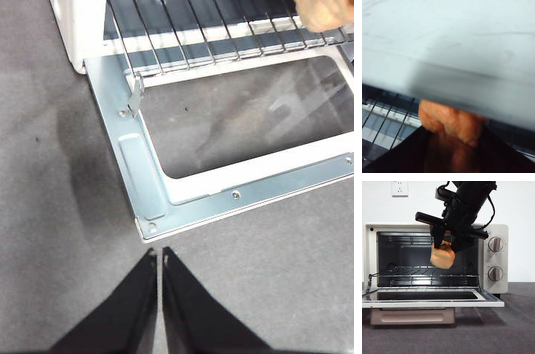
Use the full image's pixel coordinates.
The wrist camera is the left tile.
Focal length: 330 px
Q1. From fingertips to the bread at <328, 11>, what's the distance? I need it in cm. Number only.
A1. 25.5

